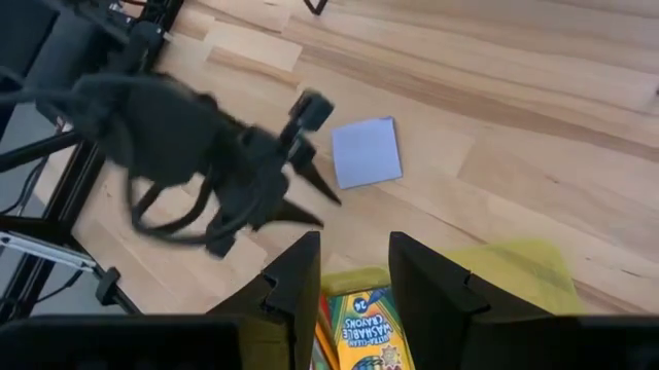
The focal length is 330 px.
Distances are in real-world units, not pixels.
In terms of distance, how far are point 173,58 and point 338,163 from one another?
0.406m

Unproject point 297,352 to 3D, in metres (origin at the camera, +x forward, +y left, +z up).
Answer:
(0.065, 0.006, -0.032)

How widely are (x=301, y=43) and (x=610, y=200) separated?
407mm

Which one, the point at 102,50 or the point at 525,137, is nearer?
the point at 102,50

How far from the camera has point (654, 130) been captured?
0.956 ft

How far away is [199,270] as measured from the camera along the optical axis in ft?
1.564

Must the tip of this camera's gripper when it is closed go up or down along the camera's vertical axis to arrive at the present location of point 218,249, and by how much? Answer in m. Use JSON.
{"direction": "down", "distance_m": 0.039}

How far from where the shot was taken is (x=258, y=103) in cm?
49.2

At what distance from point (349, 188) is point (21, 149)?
1.703 ft

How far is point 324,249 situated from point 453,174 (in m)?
0.169

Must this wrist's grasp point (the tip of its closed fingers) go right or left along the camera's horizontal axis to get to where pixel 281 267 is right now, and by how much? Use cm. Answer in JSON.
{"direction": "left", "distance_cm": 2.1}

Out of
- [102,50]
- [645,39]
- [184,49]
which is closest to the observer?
[102,50]

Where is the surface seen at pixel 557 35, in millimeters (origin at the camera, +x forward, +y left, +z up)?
(340, -237, 157)

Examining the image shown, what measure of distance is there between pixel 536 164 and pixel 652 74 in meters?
0.123

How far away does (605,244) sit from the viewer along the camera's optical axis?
28.9cm

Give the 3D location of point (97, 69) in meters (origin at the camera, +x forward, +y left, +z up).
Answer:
(0.235, 0.163, 0.085)

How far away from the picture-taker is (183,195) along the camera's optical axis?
0.520 metres

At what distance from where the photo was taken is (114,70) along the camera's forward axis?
231 mm

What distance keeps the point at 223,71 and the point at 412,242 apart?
1.710 feet

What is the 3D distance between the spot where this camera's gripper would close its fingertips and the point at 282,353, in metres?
0.060

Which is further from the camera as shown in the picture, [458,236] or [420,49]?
[420,49]

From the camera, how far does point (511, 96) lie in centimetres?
34.6

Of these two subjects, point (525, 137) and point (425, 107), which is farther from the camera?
point (425, 107)

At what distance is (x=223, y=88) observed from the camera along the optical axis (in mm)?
528

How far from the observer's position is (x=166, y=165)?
0.208 metres

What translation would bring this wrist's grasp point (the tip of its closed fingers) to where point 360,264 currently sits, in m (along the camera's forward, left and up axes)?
(0.268, -0.028, -0.068)

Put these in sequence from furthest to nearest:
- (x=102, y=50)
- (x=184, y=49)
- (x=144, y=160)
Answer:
1. (x=184, y=49)
2. (x=102, y=50)
3. (x=144, y=160)
